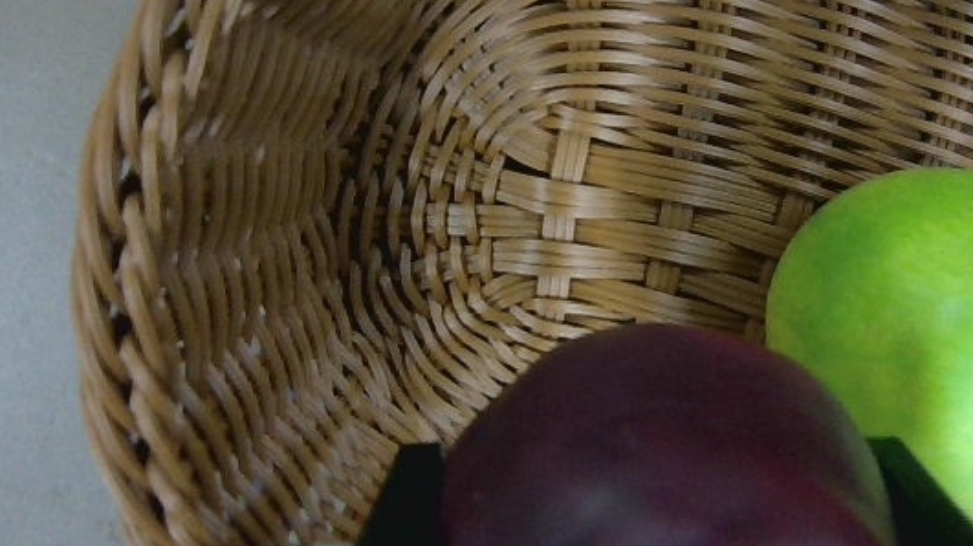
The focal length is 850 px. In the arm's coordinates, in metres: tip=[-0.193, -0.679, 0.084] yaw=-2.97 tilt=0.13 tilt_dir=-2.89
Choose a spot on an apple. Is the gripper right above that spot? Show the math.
Apple: at (664, 464)
Going straight down, the gripper lands at: (596, 354)
Offset right in the image ≈ -0.005 m (measured parallel to the ground, though from here the point appears right of the landing spot)
Offset up in the image ≈ 0.018 m (measured parallel to the ground, though from here the point appears below the landing spot)
Image right, in the arm's axes = (cos(yaw), sin(yaw)) = (cos(-2.97), sin(-2.97)) = (-0.985, -0.171)
Image up, in the arm's axes = (-sin(yaw), cos(yaw)) = (0.171, -0.985)
Move = offset right × image right + offset up × image up = -0.005 × (-0.985, -0.171) + 0.018 × (0.171, -0.985) = (0.008, -0.017) m
Target = tip + move = (-0.193, -0.679) + (0.008, -0.017) = (-0.185, -0.696) m
Distance to move = √(0.008² + (-0.017)²) = 0.019 m
Lined up (within 0.02 m)? 0.019 < 0.02, so yes
